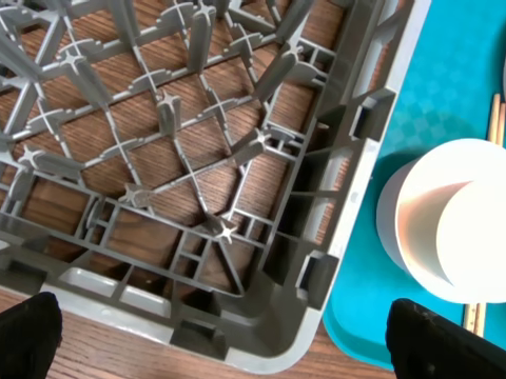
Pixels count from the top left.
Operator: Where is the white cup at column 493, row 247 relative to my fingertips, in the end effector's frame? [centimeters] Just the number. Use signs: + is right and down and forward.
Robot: [16.2, 4.8, 9.8]
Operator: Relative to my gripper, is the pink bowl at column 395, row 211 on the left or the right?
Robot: right
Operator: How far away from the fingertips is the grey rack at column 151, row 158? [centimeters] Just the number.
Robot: 18.7
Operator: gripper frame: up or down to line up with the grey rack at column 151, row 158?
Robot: down
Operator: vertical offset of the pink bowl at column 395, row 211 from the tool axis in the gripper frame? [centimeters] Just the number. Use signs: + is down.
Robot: 4.6
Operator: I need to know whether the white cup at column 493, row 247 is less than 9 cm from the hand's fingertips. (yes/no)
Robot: No.
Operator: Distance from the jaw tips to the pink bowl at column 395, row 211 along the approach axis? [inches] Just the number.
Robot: 5.5
